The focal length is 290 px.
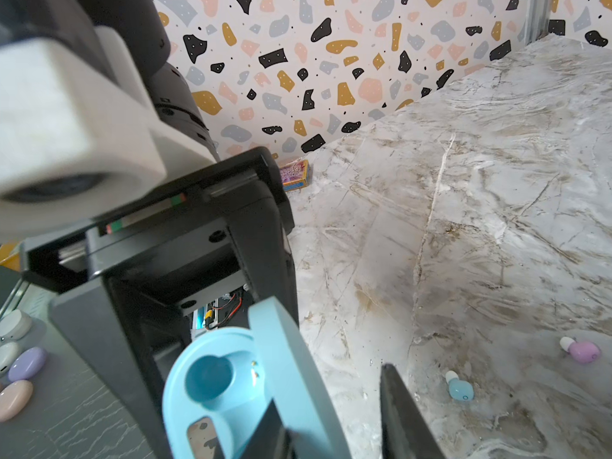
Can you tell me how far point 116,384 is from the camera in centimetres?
10.6

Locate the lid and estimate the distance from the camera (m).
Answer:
(291, 363), 0.073 m

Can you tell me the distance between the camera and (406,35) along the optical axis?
585 mm

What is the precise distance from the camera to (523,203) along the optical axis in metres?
0.358

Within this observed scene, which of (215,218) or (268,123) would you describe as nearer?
(215,218)

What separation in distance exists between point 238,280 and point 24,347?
2.091 ft

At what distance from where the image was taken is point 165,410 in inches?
3.57

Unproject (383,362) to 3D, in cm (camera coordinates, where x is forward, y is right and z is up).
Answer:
(31.6, 8.6, -13.4)

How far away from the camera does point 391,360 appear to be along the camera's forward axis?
31.4 cm

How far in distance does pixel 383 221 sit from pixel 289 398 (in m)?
0.386

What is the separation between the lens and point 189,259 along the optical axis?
12.2cm

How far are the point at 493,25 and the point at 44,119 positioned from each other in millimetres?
835

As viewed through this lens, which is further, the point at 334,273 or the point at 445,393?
the point at 334,273

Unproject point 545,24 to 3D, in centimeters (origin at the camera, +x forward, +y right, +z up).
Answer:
(58.6, 54.7, 43.9)

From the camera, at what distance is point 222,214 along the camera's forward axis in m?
0.117

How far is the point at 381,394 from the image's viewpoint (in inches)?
3.44

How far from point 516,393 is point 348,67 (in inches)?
23.42

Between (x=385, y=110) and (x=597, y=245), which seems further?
(x=385, y=110)
